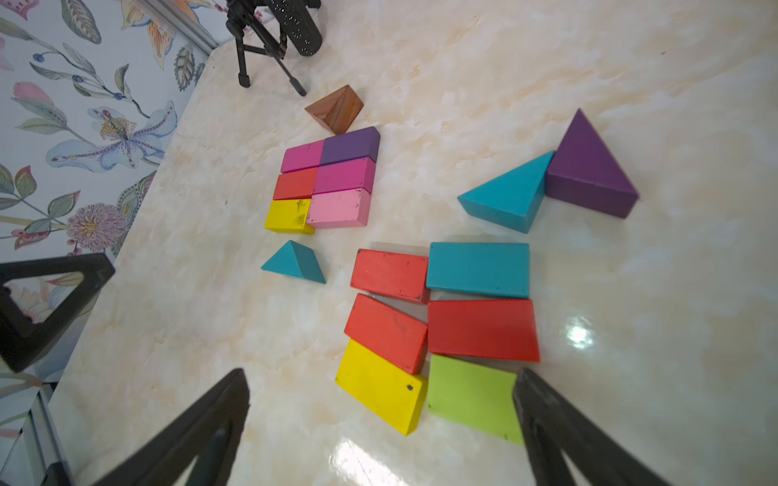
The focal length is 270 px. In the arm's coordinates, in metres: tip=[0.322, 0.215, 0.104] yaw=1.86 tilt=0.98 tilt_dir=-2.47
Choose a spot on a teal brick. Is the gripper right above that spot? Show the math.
Teal brick: pixel (487, 269)
Where the gripper would land: (447, 378)
Error right in the picture: about 0.031 m
Error up in the picture: about 0.056 m
Picture right, in the arm's axes = (cos(yaw), sin(yaw)) = (cos(1.86), sin(1.86)) = (-0.285, 0.958)
Picture up, in the arm's axes = (-sin(yaw), cos(yaw)) = (-0.958, -0.285)
Move = error right * picture right + error up * picture up = 0.031 * (-0.285, 0.958) + 0.056 * (-0.958, -0.285) = (-0.062, 0.014) m
New position = tip + move = (0.322, 0.215) + (-0.062, 0.014) = (0.260, 0.229) m
Distance to move = sqrt((-0.062)^2 + 0.014^2) = 0.064 m
Lined up (within 0.02 m)? 0.064 >= 0.02, so no
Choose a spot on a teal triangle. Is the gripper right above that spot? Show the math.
Teal triangle: pixel (293, 262)
Where the gripper would land: (447, 378)
Error right in the picture: about -0.119 m
Error up in the picture: about 0.079 m
Picture right, in the arm's axes = (cos(yaw), sin(yaw)) = (cos(1.86), sin(1.86)) = (-0.285, 0.958)
Picture up, in the arm's axes = (-sin(yaw), cos(yaw)) = (-0.958, -0.285)
Move = error right * picture right + error up * picture up = -0.119 * (-0.285, 0.958) + 0.079 * (-0.958, -0.285) = (-0.042, -0.137) m
New position = tip + move = (0.322, 0.215) + (-0.042, -0.137) = (0.280, 0.078) m
Distance to move = sqrt((-0.042)^2 + (-0.137)^2) = 0.143 m
Lined up (within 0.02 m)? 0.143 >= 0.02, so no
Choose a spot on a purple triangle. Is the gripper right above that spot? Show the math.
Purple triangle: pixel (587, 179)
Where the gripper would land: (447, 378)
Error right in the picture: about 0.088 m
Error up in the picture: about 0.090 m
Picture right, in the arm's axes = (cos(yaw), sin(yaw)) = (cos(1.86), sin(1.86)) = (-0.285, 0.958)
Picture up, in the arm's axes = (-sin(yaw), cos(yaw)) = (-0.958, -0.285)
Move = error right * picture right + error up * picture up = 0.088 * (-0.285, 0.958) + 0.090 * (-0.958, -0.285) = (-0.111, 0.059) m
New position = tip + move = (0.322, 0.215) + (-0.111, 0.059) = (0.211, 0.274) m
Distance to move = sqrt((-0.111)^2 + 0.059^2) = 0.126 m
Lined up (within 0.02 m)? 0.126 >= 0.02, so no
